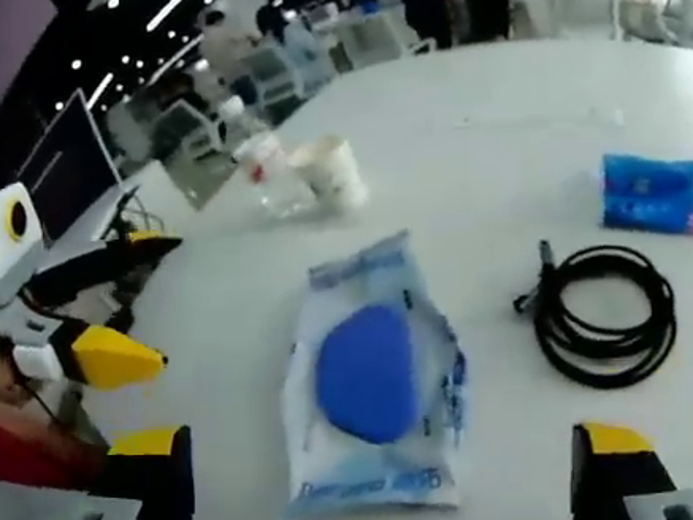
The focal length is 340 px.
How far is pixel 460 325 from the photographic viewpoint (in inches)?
9.03

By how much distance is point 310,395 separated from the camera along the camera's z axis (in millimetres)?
230

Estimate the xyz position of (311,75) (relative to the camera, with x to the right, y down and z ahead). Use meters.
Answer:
(-0.337, -1.628, 2.643)

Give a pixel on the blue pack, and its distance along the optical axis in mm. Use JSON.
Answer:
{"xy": [658, 195], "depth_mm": 202}

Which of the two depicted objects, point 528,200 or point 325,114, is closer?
point 528,200

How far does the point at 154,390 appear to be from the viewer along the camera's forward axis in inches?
12.83

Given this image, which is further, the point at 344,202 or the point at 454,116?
the point at 454,116

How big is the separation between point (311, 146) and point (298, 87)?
2.584 metres

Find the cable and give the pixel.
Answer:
(604, 314)

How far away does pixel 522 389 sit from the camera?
177 mm

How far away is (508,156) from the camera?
0.349 m

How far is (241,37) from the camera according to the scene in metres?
2.712

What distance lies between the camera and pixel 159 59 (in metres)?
3.901

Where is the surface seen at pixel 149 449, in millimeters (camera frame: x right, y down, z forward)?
(-60, 54, 76)

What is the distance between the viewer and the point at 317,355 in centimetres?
25.1

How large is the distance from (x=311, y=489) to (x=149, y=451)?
0.134 meters

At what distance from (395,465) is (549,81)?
63.3 cm

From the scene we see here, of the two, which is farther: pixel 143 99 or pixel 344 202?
pixel 143 99

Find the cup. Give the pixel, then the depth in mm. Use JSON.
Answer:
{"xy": [333, 172], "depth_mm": 356}

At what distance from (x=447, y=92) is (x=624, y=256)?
48.6 cm
